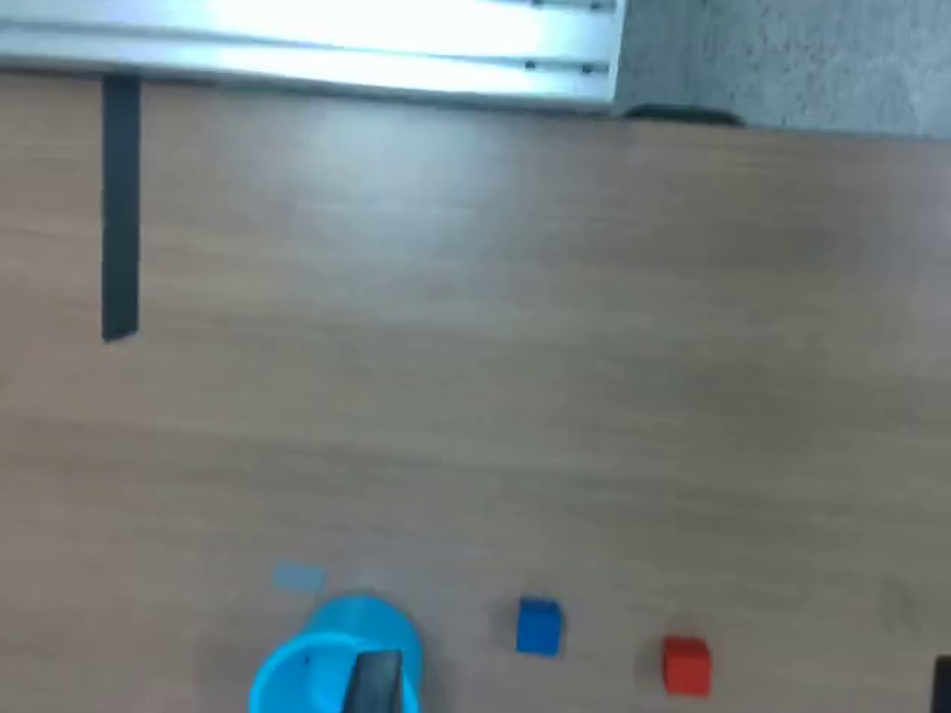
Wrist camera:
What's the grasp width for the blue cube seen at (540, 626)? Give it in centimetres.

2.9

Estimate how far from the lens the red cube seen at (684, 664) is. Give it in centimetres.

55.4

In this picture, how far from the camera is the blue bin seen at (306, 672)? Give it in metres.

0.596

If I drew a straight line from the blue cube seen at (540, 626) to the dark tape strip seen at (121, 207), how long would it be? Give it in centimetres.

36.4

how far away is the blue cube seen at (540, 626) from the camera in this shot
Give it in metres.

0.558

